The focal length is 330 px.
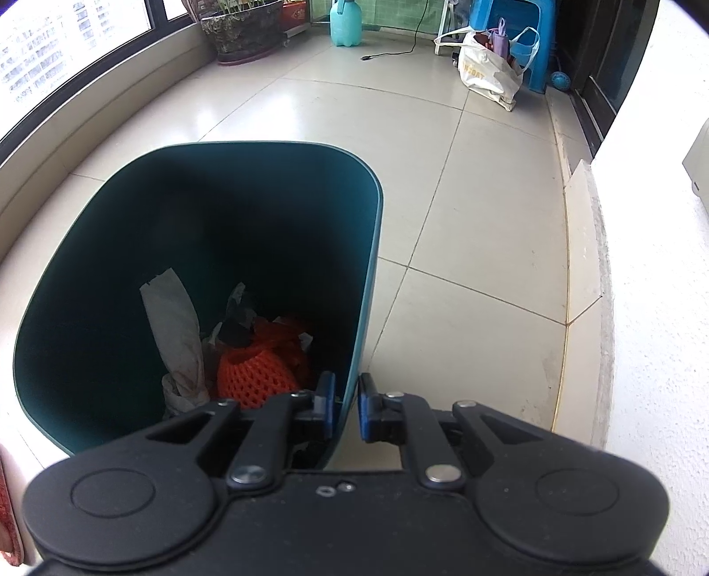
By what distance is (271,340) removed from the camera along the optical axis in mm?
321

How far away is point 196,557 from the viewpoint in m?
0.03

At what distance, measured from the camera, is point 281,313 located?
352 mm

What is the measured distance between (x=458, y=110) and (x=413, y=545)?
934 millimetres

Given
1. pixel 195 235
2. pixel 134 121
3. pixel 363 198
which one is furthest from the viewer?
pixel 134 121

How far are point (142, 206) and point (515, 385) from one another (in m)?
0.47

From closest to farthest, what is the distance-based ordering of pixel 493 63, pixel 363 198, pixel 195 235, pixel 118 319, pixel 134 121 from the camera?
pixel 363 198, pixel 118 319, pixel 195 235, pixel 493 63, pixel 134 121

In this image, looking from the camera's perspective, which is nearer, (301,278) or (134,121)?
(301,278)

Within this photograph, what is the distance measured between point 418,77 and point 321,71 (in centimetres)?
31.1

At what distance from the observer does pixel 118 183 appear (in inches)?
7.37

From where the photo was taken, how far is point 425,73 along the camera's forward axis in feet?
2.83

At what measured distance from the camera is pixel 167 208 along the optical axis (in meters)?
0.23

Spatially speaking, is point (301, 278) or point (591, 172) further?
point (591, 172)

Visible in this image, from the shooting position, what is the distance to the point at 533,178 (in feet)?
2.00

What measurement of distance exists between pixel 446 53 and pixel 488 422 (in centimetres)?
140.1

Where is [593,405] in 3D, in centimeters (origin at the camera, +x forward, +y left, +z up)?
(29.0, -27.6, -11.5)

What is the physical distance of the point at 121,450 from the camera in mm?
53

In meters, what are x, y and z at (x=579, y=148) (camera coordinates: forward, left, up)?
(0.630, -0.590, 0.410)

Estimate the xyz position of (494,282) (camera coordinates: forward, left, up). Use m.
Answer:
(0.477, -0.221, 0.037)

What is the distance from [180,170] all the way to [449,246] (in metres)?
0.41

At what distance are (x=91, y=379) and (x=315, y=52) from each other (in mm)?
1287

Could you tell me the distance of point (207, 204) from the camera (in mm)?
242
